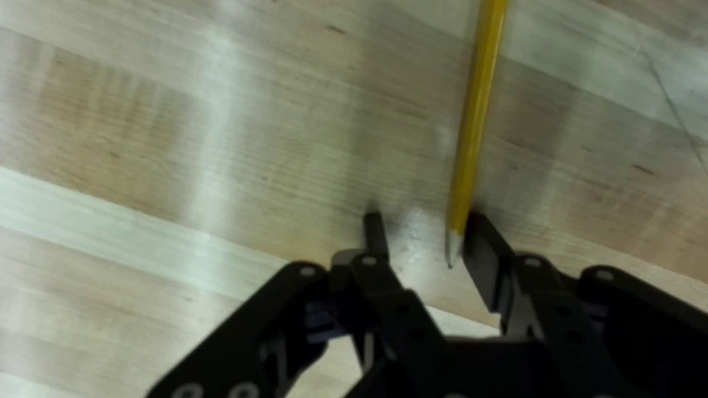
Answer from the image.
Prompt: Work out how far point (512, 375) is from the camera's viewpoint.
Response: About 84 mm

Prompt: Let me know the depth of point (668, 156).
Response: About 159 mm

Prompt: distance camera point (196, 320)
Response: About 187 mm

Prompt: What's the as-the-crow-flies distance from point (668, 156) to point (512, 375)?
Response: About 128 mm

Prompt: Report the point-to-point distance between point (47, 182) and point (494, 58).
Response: About 180 mm

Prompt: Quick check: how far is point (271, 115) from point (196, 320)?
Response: About 102 mm

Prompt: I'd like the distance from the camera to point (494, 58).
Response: About 146 mm

